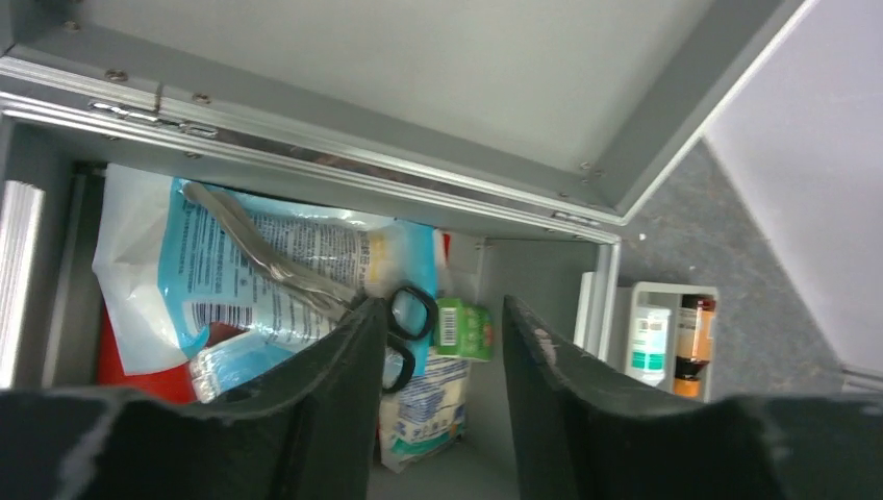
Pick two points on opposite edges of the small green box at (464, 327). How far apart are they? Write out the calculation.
Actual span ~ 3.4 cm
Endpoints: (461, 358), (467, 302)
Span in pixels = sqrt((467 - 461)**2 + (358 - 302)**2) = 56 px
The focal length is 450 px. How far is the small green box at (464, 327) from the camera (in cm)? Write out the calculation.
Depth = focal length * actual span / span in pixels = 450 * 3.4 / 56 = 27.3 cm
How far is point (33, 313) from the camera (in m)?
0.147
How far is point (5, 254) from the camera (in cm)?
12.1
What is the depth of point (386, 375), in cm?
25.5
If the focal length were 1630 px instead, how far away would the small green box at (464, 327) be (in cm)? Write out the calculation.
Depth = focal length * actual span / span in pixels = 1630 * 3.4 / 56 = 99.0 cm
